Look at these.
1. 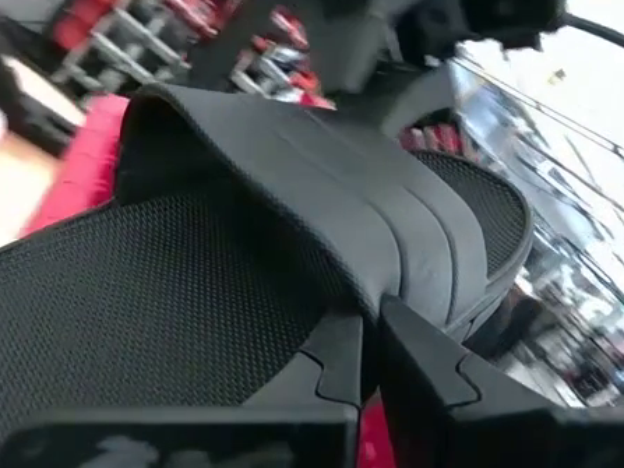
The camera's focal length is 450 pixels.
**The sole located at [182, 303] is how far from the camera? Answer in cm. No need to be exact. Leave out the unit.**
13

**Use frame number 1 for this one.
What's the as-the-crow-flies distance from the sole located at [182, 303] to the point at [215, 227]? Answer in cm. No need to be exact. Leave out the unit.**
3

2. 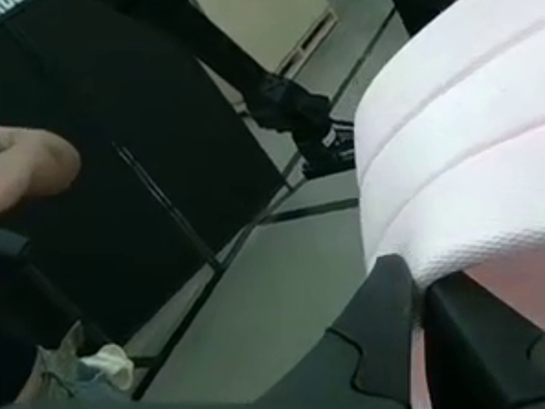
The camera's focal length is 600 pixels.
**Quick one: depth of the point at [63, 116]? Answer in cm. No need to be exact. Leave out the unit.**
226

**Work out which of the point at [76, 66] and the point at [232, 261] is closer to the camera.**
point at [76, 66]

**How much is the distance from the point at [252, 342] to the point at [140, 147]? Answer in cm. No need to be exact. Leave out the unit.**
90

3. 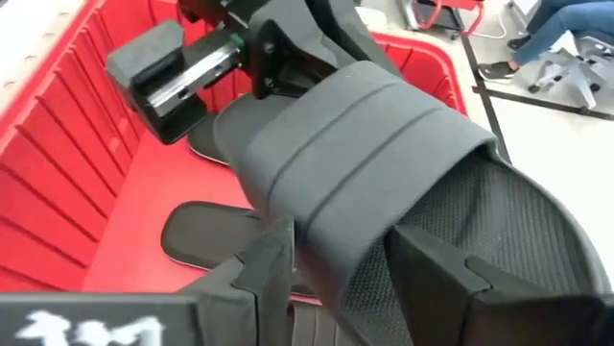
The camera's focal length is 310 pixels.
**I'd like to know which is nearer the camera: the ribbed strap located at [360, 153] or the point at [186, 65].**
ribbed strap located at [360, 153]

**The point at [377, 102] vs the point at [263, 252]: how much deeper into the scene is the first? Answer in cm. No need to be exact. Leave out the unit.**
6

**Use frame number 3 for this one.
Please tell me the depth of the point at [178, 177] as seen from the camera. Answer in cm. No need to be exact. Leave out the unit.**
46

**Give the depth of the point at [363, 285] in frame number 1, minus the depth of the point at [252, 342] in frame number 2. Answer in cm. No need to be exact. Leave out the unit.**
-198

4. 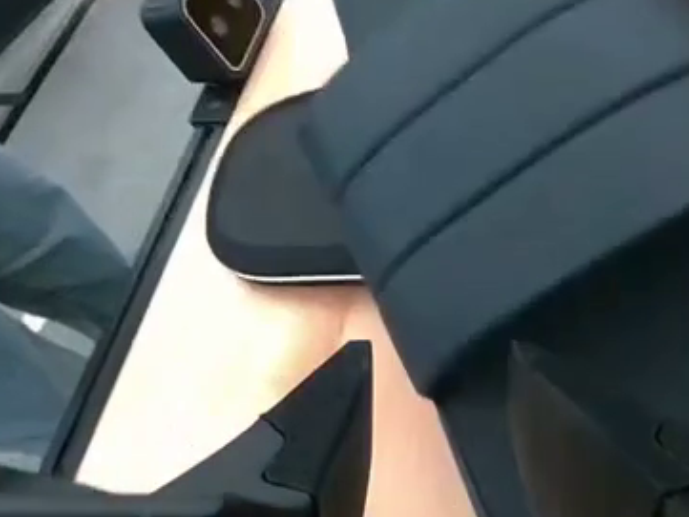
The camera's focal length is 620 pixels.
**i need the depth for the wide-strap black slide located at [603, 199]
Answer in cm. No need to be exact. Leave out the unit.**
10

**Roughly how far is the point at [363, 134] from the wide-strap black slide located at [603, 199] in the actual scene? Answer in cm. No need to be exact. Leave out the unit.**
5

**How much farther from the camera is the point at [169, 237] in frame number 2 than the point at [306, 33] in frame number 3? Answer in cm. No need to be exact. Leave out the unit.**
237

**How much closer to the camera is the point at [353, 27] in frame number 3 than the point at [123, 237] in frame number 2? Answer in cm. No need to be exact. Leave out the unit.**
224

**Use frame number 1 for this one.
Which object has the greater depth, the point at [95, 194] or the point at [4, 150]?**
point at [4, 150]

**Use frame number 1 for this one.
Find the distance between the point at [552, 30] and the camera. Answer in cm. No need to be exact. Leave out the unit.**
21

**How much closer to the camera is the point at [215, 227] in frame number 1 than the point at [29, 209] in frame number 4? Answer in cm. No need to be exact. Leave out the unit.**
60

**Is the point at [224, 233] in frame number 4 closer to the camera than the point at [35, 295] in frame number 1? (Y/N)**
N

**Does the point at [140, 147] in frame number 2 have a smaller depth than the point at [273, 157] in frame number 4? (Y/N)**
N

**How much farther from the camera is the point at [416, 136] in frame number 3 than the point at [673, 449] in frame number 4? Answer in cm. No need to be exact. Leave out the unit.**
5

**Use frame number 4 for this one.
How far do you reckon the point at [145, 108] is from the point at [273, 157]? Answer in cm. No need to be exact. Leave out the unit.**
153

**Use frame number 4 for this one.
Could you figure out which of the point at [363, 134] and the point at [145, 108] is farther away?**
point at [145, 108]

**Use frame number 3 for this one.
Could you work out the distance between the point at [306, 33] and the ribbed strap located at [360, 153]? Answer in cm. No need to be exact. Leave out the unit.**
8

